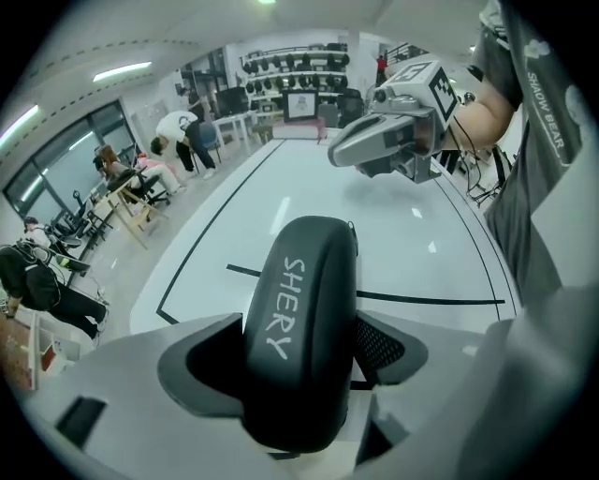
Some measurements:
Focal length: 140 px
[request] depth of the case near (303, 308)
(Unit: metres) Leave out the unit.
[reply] 0.079
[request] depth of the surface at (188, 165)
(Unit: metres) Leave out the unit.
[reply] 1.869
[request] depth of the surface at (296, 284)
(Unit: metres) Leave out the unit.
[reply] 0.087
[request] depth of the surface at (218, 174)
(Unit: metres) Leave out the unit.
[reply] 2.008
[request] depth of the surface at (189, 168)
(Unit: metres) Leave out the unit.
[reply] 1.920
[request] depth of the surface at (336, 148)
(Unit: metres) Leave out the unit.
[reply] 0.132
